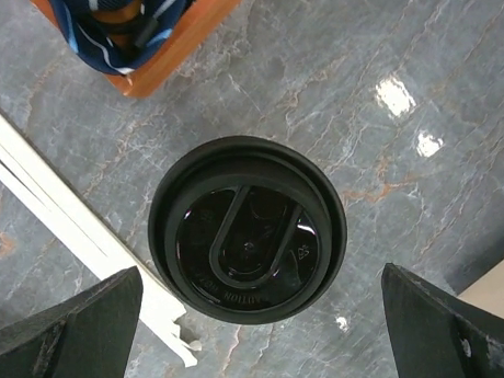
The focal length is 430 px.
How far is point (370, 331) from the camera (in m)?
0.313
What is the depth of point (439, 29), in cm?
25.7
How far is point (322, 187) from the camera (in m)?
0.183
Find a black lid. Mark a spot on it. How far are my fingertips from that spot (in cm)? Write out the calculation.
Where the fingertips would meet: pixel (261, 276), depth ≈ 14.9 cm
Black lid: pixel (249, 229), depth ≈ 18.0 cm
Ahead = object depth − fingertip depth = 18.0 − 14.9 = 3.1 cm
Right of the fingertips ≈ -0.5 cm
Down from the fingertips ≈ -1.6 cm
Straight-line distance = √(ahead² + right² + down²) = √(3.1² + (-0.5)² + (-1.6)²) = 3.5 cm
